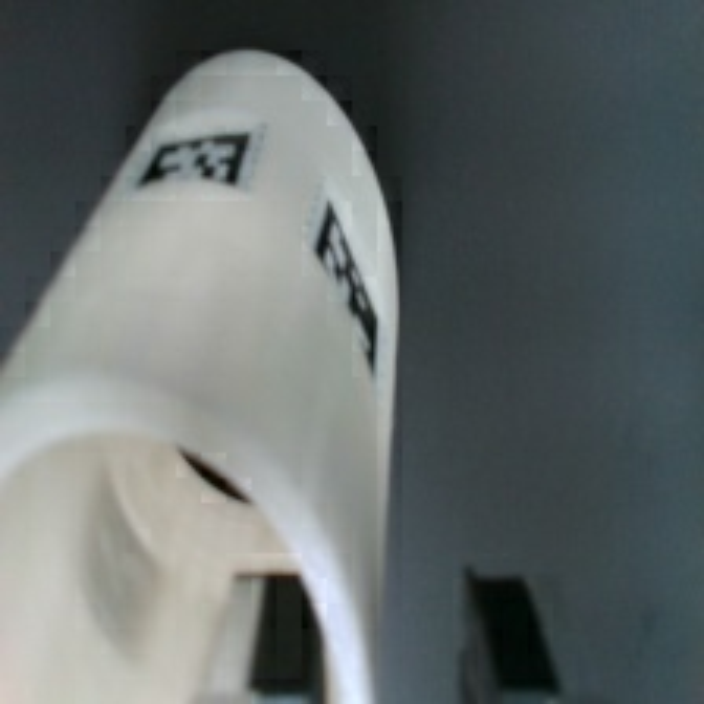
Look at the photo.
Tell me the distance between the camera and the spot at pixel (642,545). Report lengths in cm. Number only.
18.0
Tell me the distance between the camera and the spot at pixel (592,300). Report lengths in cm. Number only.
16.2
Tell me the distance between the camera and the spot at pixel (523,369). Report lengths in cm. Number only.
16.7
